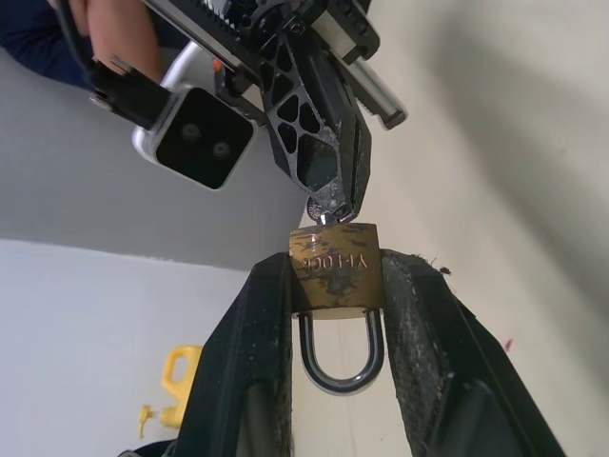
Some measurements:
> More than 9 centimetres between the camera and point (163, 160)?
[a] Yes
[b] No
[a] Yes
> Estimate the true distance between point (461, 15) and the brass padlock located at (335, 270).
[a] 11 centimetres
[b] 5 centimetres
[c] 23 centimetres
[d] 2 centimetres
[c] 23 centimetres
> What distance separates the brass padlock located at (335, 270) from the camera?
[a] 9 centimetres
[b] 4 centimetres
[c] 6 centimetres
[a] 9 centimetres
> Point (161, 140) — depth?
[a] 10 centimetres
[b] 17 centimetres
[b] 17 centimetres
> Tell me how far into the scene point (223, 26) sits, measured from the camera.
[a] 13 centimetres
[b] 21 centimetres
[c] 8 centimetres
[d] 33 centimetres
[a] 13 centimetres
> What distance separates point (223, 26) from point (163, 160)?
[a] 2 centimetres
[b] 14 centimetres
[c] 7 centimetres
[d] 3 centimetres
[c] 7 centimetres
